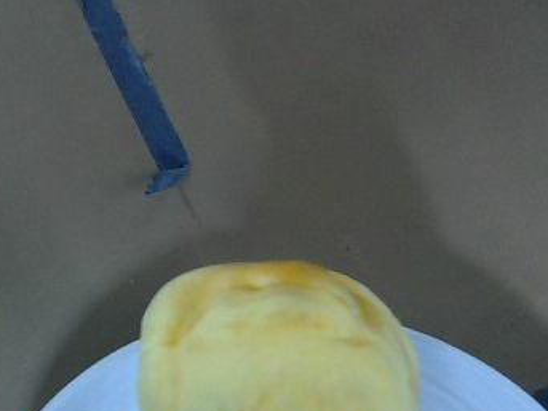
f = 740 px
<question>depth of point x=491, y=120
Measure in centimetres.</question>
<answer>22.3 centimetres</answer>
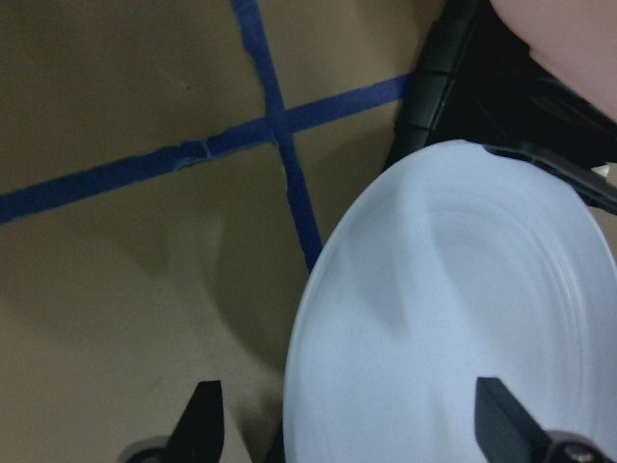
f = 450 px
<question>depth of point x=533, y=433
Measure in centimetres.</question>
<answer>11.3 centimetres</answer>
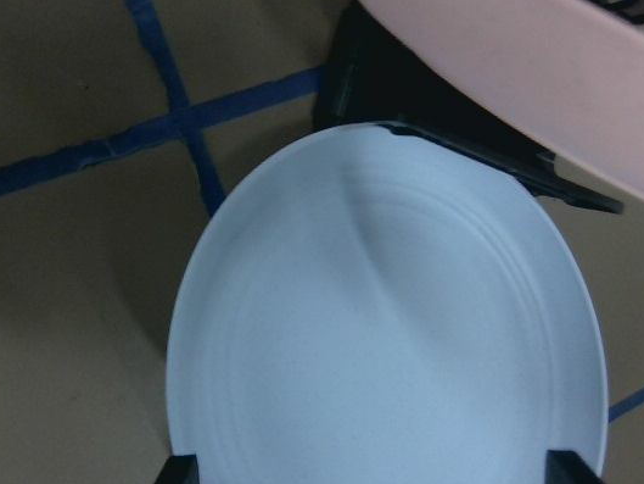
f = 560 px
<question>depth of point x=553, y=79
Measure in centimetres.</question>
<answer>11.1 centimetres</answer>
